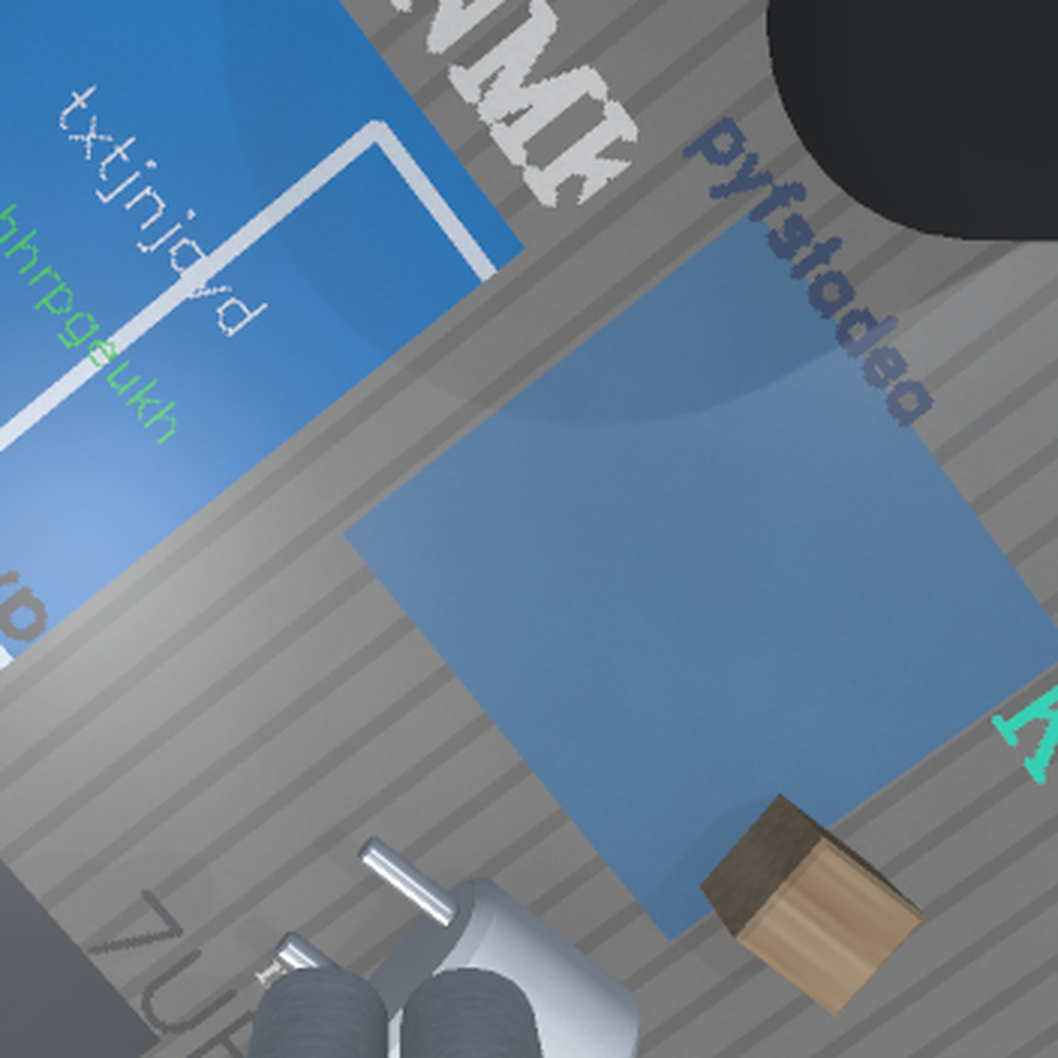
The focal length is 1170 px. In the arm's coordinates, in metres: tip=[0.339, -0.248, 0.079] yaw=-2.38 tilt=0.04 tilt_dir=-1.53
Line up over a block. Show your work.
Block: at (810, 906)
Going straight down, the gripper lands at: (384, 796)
Offset right in the image ≈ 0.059 m
Offset up in the image ≈ -0.009 m
Image right, in the arm's axes = (cos(yaw), sin(yaw)) = (cos(-2.38), sin(-2.38)) = (-0.724, -0.690)
Image up, in the arm's axes = (-sin(yaw), cos(yaw)) = (0.690, -0.724)
Move = offset right × image right + offset up × image up = 0.059 × (-0.724, -0.690) + (-0.009) × (0.690, -0.724) = (-0.049, -0.034) m
Goal = tip + move = (0.339, -0.248) + (-0.049, -0.034) = (0.290, -0.282) m
Length of the move = √((-0.049)² + (-0.034)²) = 0.060 m
Lined up before moving (within 0.02 m)? 0.060 ≥ 0.02, so no
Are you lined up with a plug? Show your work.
Plug: at (515, 948)
Going straight down, the gripper lands at: (384, 796)
Offset right in the image ≈ 0.018 m
Offset up in the image ≈ -0.014 m
Image right, in the arm's axes = (cos(yaw), sin(yaw)) = (cos(-2.38), sin(-2.38)) = (-0.724, -0.690)
Image up, in the arm's axes = (-sin(yaw), cos(yaw)) = (0.690, -0.724)
Move = offset right × image right + offset up × image up = 0.018 × (-0.724, -0.690) + (-0.014) × (0.690, -0.724) = (-0.023, -0.002) m
Goal = tip + move = (0.339, -0.248) + (-0.023, -0.002) = (0.316, -0.250) m
Length of the move = √((-0.023)² + (-0.002)²) = 0.023 m
Lined up (within 0.02 m)? 0.023 ≥ 0.02, so no
